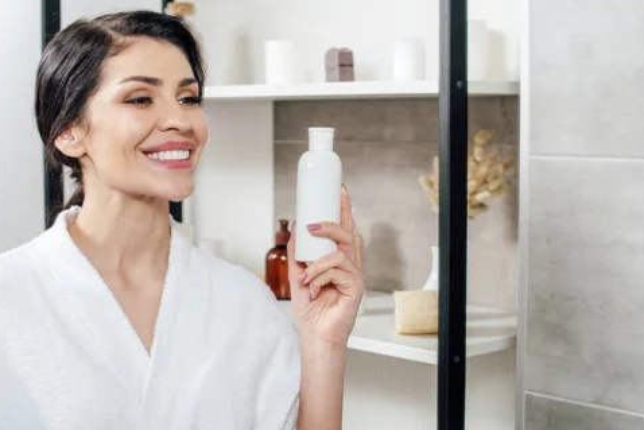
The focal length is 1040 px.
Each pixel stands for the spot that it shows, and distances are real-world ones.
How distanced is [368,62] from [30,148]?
0.72 metres

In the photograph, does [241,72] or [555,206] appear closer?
[555,206]

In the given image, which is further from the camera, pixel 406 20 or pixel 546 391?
pixel 406 20

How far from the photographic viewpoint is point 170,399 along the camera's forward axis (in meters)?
1.22

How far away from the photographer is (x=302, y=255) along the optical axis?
1.13m

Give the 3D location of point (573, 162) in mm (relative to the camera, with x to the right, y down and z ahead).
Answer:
(332, -69, 1373)

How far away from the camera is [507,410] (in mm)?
1364

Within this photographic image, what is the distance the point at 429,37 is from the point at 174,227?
2.39ft

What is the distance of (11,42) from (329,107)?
2.15 feet

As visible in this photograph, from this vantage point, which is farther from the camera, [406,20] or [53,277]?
[406,20]

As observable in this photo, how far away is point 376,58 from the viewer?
194 cm

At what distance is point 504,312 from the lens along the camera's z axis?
140 centimetres

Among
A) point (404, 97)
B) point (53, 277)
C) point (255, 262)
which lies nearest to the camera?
point (53, 277)

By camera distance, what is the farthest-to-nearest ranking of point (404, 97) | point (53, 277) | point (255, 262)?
point (255, 262), point (404, 97), point (53, 277)

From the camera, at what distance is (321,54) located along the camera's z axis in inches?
80.5

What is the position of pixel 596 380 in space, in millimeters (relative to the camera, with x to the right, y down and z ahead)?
(366, 221, 1394)

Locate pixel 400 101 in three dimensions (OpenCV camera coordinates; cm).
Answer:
(15, -21, 191)

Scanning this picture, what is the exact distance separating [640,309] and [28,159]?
49.9 inches

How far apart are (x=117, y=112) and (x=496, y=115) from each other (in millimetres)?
512

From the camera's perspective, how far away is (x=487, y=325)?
1.40 meters

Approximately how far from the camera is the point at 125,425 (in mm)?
1188

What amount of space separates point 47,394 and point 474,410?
22.3 inches

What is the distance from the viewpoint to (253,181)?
221 centimetres
